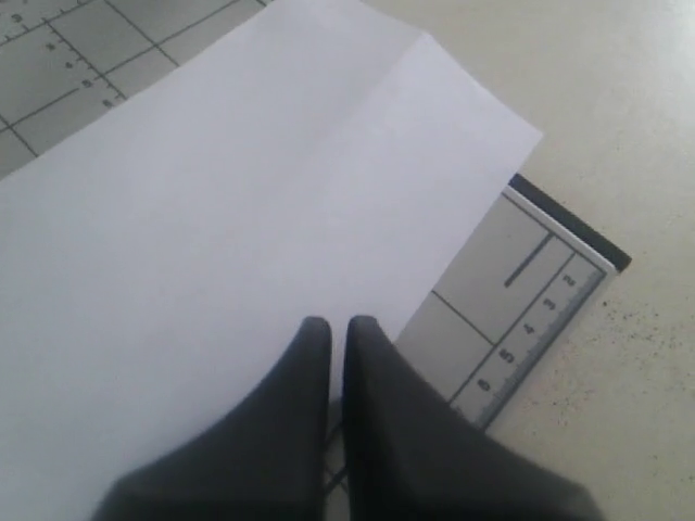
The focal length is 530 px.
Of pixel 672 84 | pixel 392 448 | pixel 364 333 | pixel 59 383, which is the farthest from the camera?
pixel 672 84

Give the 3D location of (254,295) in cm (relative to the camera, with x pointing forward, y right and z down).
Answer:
(14.6, -2.5, 1.6)

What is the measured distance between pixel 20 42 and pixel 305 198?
0.109 m

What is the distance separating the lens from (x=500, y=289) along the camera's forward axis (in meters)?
0.154

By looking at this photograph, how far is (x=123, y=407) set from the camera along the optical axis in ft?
0.429

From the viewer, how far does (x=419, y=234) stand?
0.160 meters

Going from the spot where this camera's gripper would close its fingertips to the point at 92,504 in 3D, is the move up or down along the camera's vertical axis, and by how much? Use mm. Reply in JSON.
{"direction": "down", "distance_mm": 28}

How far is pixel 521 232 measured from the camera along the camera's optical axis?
16.3 centimetres

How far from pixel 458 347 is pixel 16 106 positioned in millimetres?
150

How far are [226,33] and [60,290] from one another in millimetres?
103

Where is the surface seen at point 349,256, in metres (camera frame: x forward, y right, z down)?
(0.154, 0.001, 0.006)

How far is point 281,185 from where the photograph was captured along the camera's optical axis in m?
0.162

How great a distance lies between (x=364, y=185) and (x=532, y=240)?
0.054 m

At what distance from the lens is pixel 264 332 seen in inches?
5.59

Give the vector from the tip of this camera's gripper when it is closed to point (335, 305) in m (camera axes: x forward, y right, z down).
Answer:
(0.028, -0.004, -0.013)

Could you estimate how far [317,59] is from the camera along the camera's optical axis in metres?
0.185

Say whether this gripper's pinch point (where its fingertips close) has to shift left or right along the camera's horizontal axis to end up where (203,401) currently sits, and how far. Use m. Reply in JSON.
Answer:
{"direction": "left", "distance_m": 0.037}

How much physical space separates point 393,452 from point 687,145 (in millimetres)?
179

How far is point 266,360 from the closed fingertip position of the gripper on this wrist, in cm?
2.9

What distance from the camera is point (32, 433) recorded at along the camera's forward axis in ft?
0.414

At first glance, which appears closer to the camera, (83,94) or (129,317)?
(129,317)

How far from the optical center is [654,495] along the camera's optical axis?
13.7cm

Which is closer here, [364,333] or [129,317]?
[364,333]

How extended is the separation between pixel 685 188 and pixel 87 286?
18.9 centimetres

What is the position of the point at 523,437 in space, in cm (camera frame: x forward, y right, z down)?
(14.2, 4.7, 5.3)

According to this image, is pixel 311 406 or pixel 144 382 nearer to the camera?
pixel 311 406

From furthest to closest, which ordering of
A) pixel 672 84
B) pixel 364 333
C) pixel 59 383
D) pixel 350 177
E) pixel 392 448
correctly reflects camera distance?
pixel 672 84 → pixel 350 177 → pixel 59 383 → pixel 364 333 → pixel 392 448
